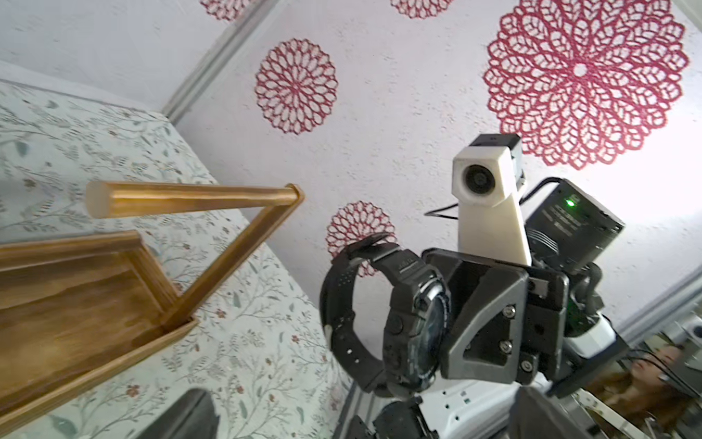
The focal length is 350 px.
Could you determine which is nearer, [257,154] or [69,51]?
[69,51]

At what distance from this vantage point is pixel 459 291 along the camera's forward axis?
0.230m

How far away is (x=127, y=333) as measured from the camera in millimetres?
422

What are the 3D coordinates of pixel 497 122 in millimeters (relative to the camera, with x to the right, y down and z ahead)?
(322, -200, 739)

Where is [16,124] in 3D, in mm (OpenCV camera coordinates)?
(-457, -123, 502)

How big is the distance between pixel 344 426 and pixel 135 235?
0.434 metres

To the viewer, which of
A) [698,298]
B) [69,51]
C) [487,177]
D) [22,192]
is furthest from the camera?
[698,298]

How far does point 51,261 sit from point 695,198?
1.051m

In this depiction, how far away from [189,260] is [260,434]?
0.269 meters

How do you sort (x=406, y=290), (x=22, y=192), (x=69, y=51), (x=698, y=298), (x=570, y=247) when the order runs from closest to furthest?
(x=406, y=290) < (x=570, y=247) < (x=22, y=192) < (x=69, y=51) < (x=698, y=298)

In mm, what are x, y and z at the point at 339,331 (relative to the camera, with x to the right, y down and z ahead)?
(-6, 61, 206)

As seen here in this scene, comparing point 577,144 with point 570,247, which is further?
point 577,144

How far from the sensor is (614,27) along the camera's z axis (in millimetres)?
659

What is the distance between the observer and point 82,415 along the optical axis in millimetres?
337

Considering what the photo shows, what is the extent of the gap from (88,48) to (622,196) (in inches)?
40.68

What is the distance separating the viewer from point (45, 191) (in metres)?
0.463

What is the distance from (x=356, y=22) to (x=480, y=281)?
73.7 cm

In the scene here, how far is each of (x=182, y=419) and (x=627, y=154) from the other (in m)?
0.865

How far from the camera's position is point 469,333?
18.0 centimetres

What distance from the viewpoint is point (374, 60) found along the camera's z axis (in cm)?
79.1

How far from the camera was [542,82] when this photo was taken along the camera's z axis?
706mm

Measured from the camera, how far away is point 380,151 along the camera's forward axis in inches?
32.03

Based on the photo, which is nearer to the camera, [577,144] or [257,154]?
[577,144]
